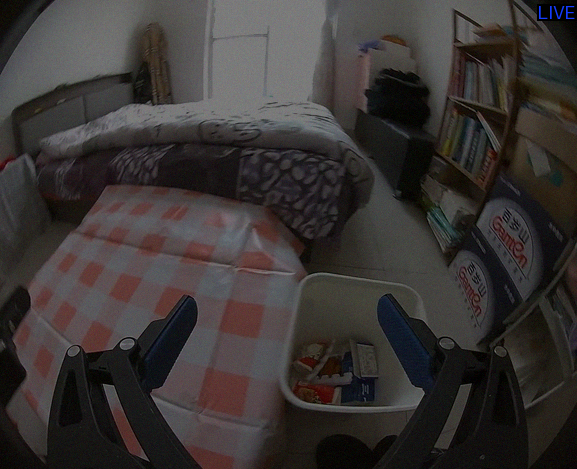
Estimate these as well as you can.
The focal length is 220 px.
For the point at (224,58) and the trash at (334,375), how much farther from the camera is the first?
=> 154.1 centimeters
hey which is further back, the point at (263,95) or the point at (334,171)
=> the point at (263,95)
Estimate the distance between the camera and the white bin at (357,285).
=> 36.9 centimeters
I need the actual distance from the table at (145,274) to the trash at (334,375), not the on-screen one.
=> 42.0 centimeters
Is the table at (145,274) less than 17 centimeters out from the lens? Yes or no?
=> no
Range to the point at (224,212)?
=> 50.1 centimeters
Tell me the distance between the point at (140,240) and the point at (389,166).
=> 135.6 centimeters
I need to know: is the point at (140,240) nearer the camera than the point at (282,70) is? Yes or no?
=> yes
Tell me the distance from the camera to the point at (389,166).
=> 125.6 centimeters
